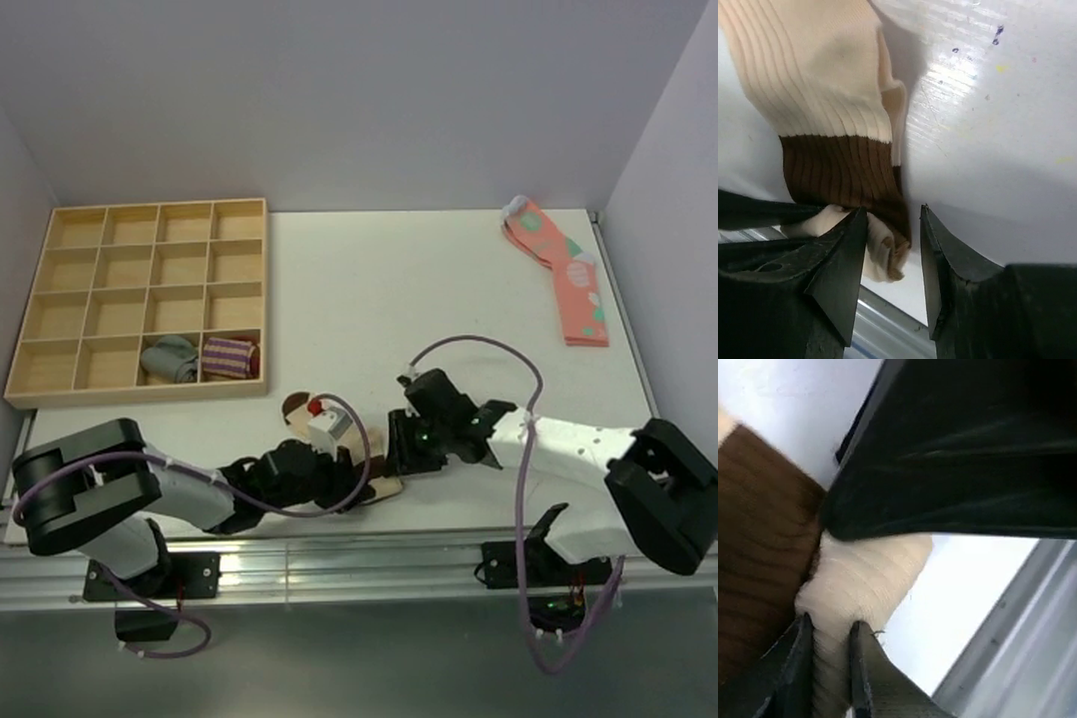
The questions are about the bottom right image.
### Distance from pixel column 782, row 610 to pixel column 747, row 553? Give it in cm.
Around 2.0 centimeters.

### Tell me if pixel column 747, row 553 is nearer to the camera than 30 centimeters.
yes

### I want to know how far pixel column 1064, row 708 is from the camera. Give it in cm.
I'd estimate 24.6 centimeters.

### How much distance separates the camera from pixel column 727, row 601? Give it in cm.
I'd estimate 13.3 centimeters.

